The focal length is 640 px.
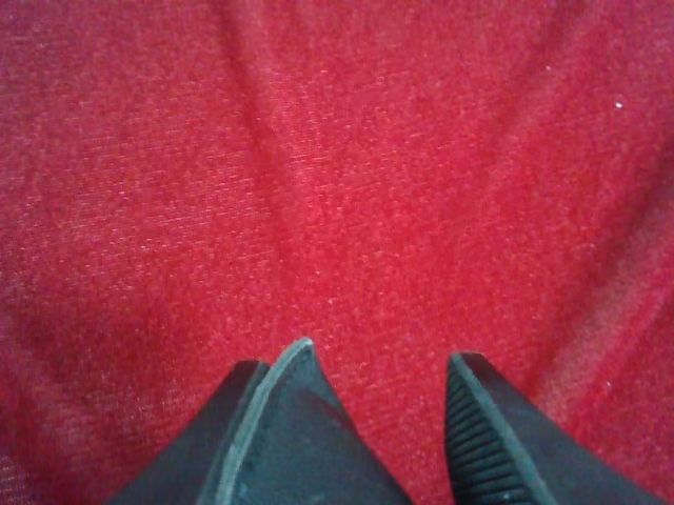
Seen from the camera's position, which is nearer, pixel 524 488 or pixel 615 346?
pixel 524 488

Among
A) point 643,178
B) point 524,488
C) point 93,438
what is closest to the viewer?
point 524,488

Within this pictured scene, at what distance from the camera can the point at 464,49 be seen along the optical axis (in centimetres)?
22.9

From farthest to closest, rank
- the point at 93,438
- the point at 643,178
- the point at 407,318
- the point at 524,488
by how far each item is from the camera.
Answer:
the point at 643,178 > the point at 407,318 > the point at 93,438 > the point at 524,488

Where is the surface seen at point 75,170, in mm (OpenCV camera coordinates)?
(-78, -25, 192)

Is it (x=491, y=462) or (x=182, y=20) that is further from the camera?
(x=182, y=20)

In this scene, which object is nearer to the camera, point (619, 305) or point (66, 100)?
point (66, 100)

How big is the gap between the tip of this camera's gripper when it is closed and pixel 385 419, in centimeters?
8.3

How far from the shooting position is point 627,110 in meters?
0.242

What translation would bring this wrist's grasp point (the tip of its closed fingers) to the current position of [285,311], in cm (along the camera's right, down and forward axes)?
(-2.0, -1.0, 7.7)

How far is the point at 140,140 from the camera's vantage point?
0.198m

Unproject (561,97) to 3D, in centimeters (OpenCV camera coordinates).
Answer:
(8.1, -5.7, 23.5)

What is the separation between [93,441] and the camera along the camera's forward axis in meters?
0.180

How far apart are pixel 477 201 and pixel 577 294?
47mm

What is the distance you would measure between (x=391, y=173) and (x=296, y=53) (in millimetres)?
50

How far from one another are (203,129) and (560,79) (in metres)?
0.130

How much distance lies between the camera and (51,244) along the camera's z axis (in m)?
0.186

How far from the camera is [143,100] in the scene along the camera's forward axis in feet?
0.657

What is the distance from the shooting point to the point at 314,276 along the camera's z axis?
0.660 feet

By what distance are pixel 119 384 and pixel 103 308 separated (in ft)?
0.073

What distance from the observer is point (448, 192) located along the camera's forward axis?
21.7 centimetres

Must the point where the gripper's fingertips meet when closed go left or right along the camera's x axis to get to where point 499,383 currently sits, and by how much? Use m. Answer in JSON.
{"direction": "right", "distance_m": 0.021}

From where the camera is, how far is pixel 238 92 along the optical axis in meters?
0.207

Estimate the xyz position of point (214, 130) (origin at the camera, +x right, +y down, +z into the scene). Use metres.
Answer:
(-0.040, -0.039, 0.203)

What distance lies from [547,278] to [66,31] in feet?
0.570

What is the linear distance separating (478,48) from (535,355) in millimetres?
109

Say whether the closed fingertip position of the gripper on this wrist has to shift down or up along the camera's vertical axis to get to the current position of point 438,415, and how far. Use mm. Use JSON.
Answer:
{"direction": "down", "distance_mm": 23}
